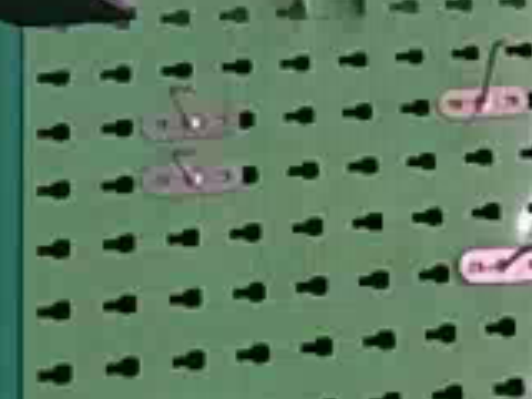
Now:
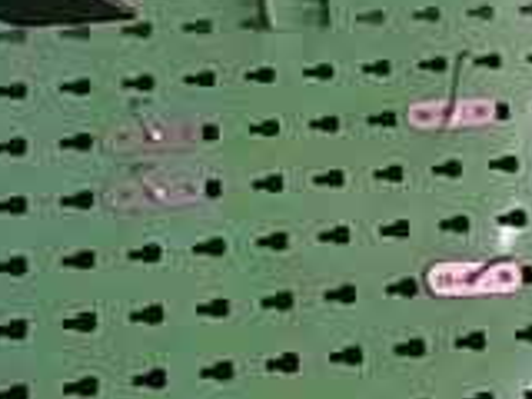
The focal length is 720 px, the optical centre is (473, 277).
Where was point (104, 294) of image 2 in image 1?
[144, 277]
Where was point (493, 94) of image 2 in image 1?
[525, 83]
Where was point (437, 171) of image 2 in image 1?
[469, 159]
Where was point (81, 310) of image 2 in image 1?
[122, 293]
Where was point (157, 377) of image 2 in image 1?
[196, 358]
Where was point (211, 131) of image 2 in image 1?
[248, 118]
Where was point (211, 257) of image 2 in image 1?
[247, 242]
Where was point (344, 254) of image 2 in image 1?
[377, 240]
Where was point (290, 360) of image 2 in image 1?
[325, 344]
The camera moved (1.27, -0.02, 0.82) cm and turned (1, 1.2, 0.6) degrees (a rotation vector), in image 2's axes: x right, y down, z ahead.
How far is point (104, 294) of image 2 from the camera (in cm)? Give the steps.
Same point in image 1: (144, 277)
Lens distortion: small
Without the rotation = (144, 277) rotated by (-1, -1.2, -0.6) degrees = (126, 293)
Disparity in x = 126 - 104 = 22 px
Pixels from centre = 126 - 473 = -347 px
Depth = (focal length * move right - pixels from centre * move ahead) / disparity = (720 * 1.27 - (-347) * 0.82) / 22 = (914.4 - (-284.54)) / 22 = 1198.94 / 22 = 54.5 cm
